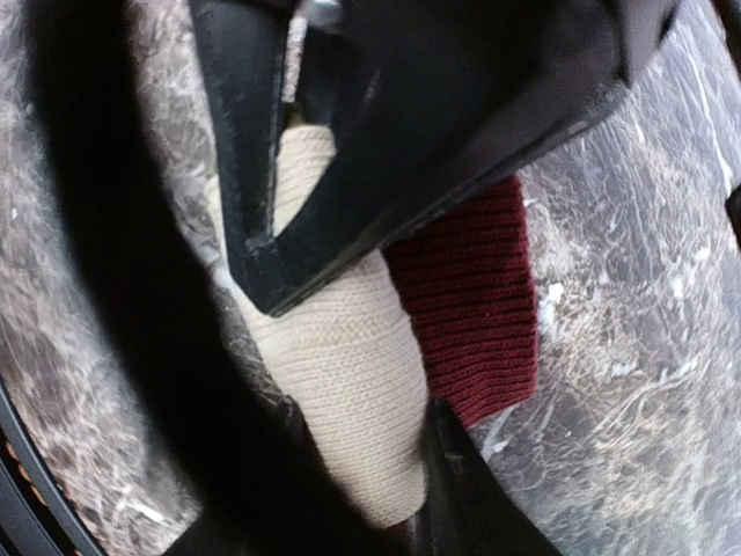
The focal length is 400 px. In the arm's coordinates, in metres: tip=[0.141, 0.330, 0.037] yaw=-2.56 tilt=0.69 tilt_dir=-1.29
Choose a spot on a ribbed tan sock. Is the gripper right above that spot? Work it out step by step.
Ribbed tan sock: pixel (340, 353)
Spot straight below the gripper: (364, 420)
Offset right in the image ≈ -0.006 m
Offset up in the image ≈ 0.016 m
Image right, in the arm's axes = (cos(yaw), sin(yaw)) = (cos(-2.56), sin(-2.56)) = (-0.836, -0.549)
Image up, in the arm's axes = (-sin(yaw), cos(yaw)) = (0.549, -0.836)
Move = offset right × image right + offset up × image up = -0.006 × (-0.836, -0.549) + 0.016 × (0.549, -0.836) = (0.014, -0.010) m
New position = tip + move = (0.141, 0.330) + (0.014, -0.010) = (0.155, 0.320) m
Distance to move = √(0.014² + (-0.010)²) = 0.017 m
Lined up (within 0.02 m)? 0.017 < 0.02, so yes
